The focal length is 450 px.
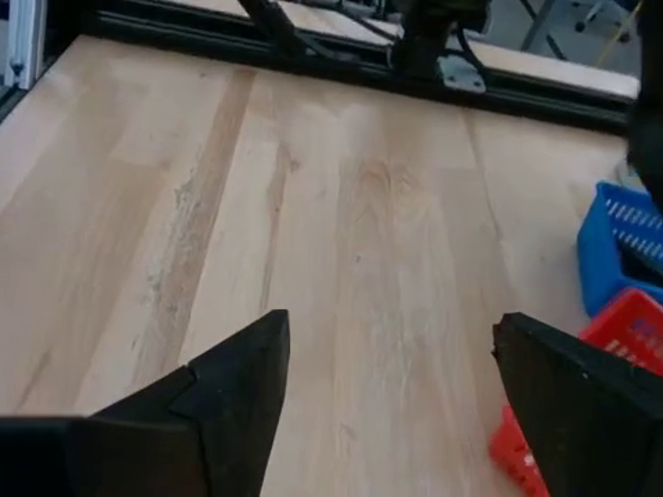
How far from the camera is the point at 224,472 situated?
0.067m

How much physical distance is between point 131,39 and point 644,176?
482mm

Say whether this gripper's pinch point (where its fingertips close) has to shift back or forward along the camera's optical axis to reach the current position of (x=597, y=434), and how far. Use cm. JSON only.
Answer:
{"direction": "back", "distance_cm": 4.2}

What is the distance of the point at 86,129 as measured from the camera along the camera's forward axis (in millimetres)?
379

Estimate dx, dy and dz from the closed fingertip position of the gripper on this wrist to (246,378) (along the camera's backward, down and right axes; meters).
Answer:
(0.034, 0.003, -0.028)

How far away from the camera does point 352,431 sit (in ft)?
0.842

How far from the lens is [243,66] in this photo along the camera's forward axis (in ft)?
1.606

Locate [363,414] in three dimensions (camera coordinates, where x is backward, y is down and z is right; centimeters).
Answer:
(-26.4, 9.9, 1.9)

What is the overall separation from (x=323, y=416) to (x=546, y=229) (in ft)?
0.905

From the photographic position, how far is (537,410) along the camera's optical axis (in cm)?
8.4

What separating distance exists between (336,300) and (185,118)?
0.752 feet

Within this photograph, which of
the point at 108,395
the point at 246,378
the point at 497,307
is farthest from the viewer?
the point at 497,307

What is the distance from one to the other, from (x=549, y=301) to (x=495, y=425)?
124mm

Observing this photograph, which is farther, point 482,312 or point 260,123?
point 260,123

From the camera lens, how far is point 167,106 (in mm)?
418

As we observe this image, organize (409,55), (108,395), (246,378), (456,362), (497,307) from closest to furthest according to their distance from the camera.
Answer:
(246,378) < (108,395) < (456,362) < (497,307) < (409,55)

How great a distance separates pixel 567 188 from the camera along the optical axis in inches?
17.96

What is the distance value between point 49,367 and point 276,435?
131mm

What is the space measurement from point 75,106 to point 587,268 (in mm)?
456

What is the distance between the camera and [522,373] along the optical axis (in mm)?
89

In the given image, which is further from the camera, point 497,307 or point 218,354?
point 497,307

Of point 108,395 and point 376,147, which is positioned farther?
point 376,147

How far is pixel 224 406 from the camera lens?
66mm

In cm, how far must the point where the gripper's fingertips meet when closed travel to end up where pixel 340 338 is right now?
19.0

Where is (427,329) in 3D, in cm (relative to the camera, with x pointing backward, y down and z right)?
(-31.1, 5.7, 6.8)

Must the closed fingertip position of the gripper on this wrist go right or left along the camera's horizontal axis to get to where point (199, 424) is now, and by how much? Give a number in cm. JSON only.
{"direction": "left", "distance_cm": 3.1}

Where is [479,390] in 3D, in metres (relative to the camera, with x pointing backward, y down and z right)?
(-0.288, 0.093, 0.097)
